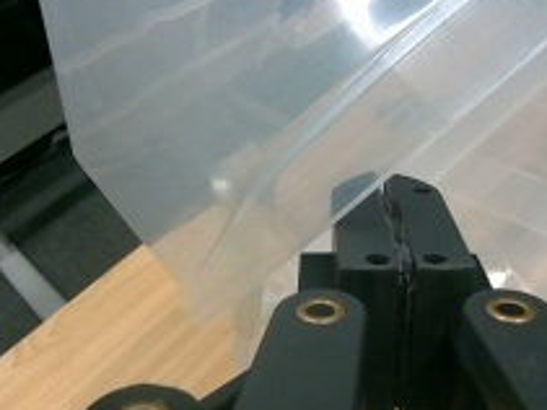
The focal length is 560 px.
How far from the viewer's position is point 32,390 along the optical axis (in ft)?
1.233

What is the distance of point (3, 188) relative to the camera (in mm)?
1968

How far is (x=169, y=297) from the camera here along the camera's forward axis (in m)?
0.405

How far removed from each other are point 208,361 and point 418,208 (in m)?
0.271

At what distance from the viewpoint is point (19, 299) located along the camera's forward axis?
1.503 metres

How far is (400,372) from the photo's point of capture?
89 millimetres

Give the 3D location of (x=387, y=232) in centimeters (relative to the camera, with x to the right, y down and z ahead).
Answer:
(2.0, 0.5, 9.7)

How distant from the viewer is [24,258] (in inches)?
62.55

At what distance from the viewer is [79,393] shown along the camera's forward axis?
1.189 feet

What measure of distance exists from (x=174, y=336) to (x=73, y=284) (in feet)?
3.975

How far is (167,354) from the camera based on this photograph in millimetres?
365

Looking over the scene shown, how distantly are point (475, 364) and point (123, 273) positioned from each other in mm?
395

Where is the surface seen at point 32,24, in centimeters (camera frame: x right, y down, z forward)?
(-71.5, -53.9, 179.5)

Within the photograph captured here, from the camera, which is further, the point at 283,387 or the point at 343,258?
the point at 343,258

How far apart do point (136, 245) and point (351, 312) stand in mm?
1524

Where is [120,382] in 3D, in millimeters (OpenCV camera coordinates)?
(-94, 111, 358)

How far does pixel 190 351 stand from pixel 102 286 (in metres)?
0.110

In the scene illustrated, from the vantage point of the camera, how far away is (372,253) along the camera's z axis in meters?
0.090

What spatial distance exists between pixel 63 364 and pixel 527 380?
375mm
